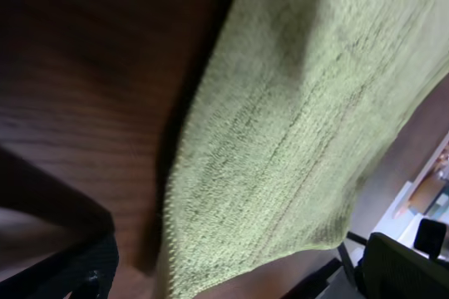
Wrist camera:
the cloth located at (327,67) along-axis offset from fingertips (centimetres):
8
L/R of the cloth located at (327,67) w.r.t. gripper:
right
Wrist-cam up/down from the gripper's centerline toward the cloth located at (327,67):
up
